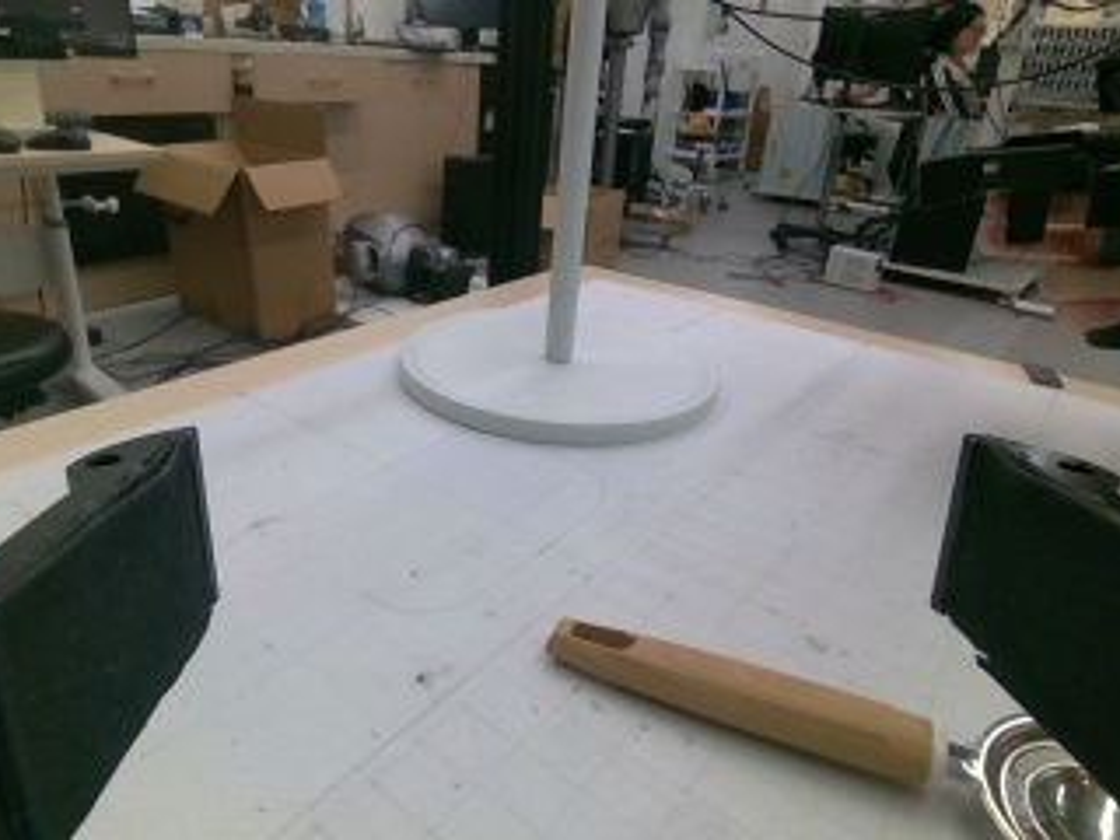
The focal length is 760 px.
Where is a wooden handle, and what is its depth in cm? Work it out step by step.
Position in the image: (750, 698)
Endpoints: (736, 724), (756, 665)
Size in the image = √((756 − 736)² + (724 − 665)²) = 62 px
Actual size ≈ 2.0 cm
Distance = focal length × actual size / size in the image = 760 × 2.0 / 62 = 24.5 cm
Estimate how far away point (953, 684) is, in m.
0.27
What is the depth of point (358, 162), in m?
3.00
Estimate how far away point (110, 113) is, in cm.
231.7
